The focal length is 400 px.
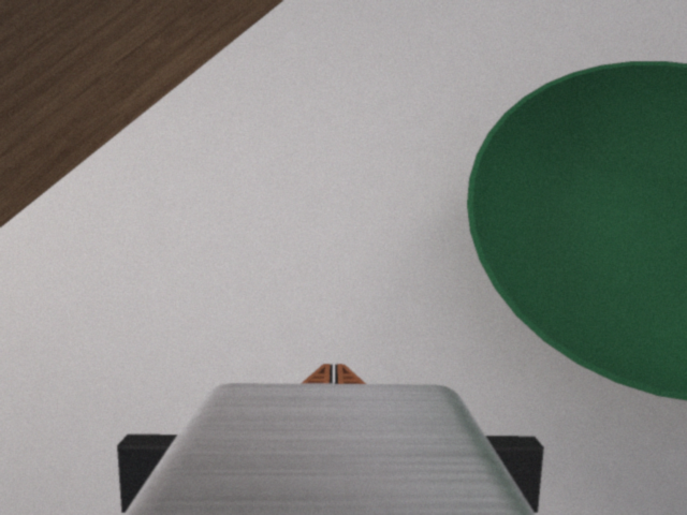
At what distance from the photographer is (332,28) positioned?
0.323m

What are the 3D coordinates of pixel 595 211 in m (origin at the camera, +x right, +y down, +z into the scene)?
(0.143, -0.026, 0.229)

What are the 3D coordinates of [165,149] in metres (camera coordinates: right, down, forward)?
(-0.135, -0.082, 0.307)

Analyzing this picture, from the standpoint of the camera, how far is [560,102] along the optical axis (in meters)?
0.231

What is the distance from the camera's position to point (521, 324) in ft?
0.714

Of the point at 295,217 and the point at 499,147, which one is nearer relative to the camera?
the point at 499,147

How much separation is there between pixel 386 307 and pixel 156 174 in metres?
0.199

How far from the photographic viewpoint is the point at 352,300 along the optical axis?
239mm

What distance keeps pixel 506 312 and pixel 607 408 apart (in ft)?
0.208

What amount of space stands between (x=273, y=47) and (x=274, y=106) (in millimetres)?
61

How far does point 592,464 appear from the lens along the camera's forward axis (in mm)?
190

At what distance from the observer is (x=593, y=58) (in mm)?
270

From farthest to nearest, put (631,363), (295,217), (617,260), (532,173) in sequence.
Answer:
(295,217) > (532,173) > (617,260) > (631,363)

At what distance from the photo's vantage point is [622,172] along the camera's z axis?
23.4 cm

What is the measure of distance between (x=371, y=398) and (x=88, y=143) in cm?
174.1

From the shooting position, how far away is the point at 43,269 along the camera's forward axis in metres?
0.286

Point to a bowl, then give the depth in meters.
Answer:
(594, 219), 0.227 meters

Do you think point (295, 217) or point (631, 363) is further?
point (295, 217)
